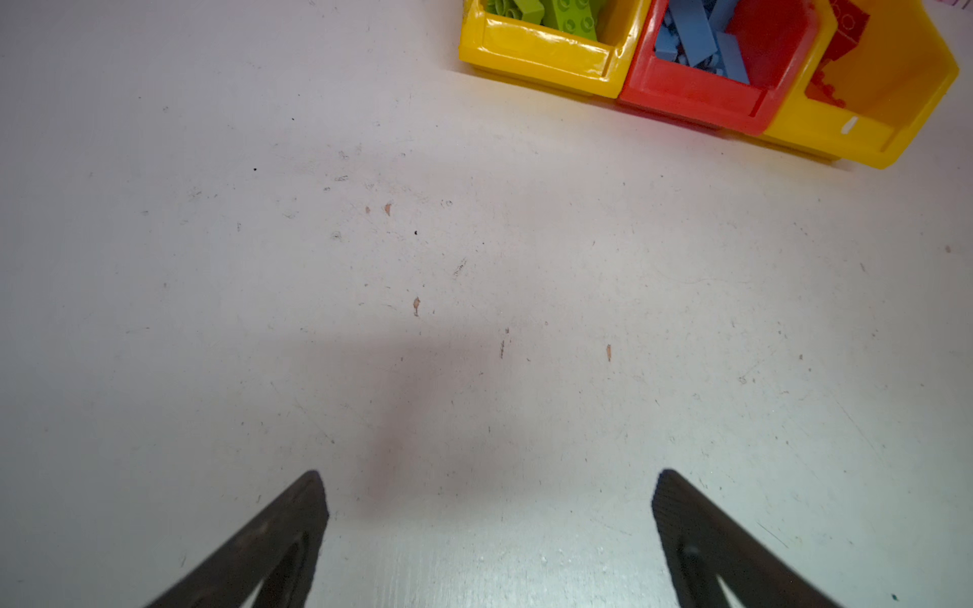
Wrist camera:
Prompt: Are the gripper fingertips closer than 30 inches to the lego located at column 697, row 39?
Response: yes

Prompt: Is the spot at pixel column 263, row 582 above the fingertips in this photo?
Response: No.

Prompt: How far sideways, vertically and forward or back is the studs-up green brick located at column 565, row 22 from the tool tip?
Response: Head 2.4 inches to the right, 5.8 inches up and 9.9 inches forward.

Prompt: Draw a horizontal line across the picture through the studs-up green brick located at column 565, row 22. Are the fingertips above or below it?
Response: In the picture, the fingertips are below the studs-up green brick located at column 565, row 22.

